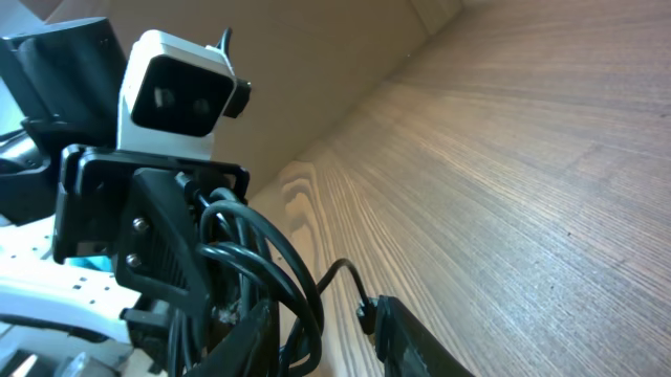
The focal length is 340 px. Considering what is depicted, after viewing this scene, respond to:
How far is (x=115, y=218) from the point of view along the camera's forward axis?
0.176 metres

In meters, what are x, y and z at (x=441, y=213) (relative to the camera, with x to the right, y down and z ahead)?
(0.133, 0.031, 0.411)

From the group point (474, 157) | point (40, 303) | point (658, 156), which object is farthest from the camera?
point (474, 157)

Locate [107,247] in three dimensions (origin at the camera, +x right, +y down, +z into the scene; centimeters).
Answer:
(-12.2, 3.2, 18.3)

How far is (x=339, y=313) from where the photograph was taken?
41.0cm

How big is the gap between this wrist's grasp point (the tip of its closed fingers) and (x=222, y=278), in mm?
69

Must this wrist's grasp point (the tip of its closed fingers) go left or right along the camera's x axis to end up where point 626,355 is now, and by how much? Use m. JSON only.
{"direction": "right", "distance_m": 0.187}

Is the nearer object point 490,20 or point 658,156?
point 658,156

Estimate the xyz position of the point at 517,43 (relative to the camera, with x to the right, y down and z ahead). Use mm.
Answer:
(309, -241, 563)

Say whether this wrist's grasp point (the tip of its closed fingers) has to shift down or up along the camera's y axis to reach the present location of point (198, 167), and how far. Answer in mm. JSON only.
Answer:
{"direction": "up", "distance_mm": 47}

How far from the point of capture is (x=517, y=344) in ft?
0.851

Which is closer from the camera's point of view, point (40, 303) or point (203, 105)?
point (203, 105)

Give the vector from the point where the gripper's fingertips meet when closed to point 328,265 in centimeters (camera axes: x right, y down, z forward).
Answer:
(-0.5, 7.7, 39.5)

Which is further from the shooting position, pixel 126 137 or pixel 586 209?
pixel 586 209

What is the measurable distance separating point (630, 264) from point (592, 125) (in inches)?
6.70

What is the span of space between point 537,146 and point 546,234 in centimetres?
12.5

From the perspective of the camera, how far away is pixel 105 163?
160mm

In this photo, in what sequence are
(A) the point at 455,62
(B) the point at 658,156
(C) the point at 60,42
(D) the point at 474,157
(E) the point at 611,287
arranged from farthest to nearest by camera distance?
(A) the point at 455,62
(D) the point at 474,157
(B) the point at 658,156
(E) the point at 611,287
(C) the point at 60,42

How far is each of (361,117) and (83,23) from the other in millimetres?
646

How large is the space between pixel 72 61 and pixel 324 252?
1.278 ft

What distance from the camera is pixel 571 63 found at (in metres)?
0.438

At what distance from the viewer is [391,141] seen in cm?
62.1

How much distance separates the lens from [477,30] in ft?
2.312

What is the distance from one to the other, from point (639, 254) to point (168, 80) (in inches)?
13.01

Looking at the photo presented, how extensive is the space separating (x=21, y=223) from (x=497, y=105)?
1.797 feet

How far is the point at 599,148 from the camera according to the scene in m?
0.329

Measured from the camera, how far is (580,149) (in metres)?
0.341
